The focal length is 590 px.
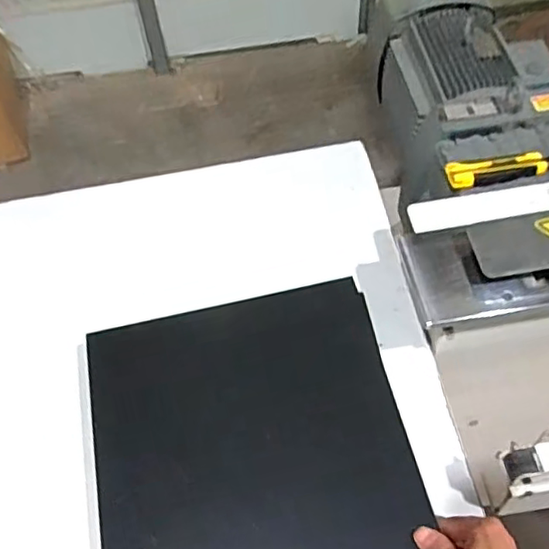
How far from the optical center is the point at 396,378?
710mm

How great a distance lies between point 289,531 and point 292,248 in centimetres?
45.3

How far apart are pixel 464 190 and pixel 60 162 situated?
2249 mm

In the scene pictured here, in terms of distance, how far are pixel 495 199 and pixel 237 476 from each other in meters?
0.499

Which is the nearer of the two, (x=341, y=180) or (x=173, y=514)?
(x=173, y=514)

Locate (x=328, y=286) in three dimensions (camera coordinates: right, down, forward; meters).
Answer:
(0.072, 0.023, 0.788)

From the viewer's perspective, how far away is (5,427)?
1038 mm

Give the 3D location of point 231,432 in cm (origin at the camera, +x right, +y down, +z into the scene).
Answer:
(-5.9, 22.0, 78.9)

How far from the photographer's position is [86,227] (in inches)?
43.96

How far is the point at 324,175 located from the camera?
1034mm

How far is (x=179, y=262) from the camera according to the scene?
1.078 meters

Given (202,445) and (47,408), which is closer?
(202,445)

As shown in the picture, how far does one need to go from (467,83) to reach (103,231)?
66.0 centimetres

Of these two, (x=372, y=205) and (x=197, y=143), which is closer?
(x=372, y=205)

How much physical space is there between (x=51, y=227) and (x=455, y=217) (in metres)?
0.709

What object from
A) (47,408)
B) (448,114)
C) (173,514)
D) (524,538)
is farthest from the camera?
(524,538)

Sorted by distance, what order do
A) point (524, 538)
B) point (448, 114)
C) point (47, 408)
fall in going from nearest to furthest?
point (448, 114)
point (47, 408)
point (524, 538)

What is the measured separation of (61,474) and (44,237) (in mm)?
427

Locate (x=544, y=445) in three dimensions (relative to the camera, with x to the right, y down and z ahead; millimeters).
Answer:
(266, 167, 550)

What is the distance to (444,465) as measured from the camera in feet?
2.091

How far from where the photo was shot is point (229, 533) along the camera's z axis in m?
0.745

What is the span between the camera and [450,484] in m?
0.623

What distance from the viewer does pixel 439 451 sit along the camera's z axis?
2.137ft
